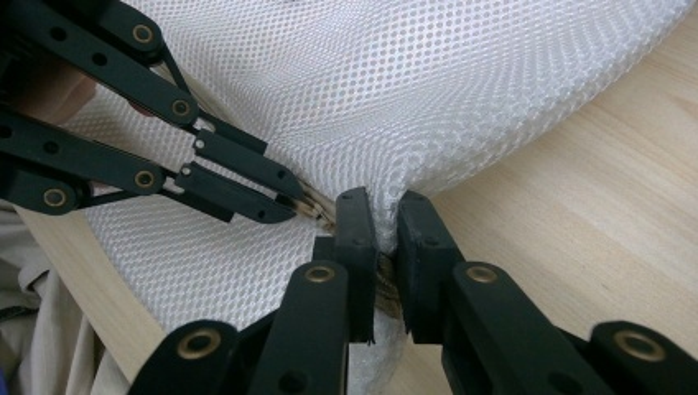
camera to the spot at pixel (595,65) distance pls 13 centimeters
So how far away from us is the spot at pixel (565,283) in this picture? 14 centimeters
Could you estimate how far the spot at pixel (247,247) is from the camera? 15 centimeters
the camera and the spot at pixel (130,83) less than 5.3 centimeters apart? nope
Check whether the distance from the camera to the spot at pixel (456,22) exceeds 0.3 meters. nope
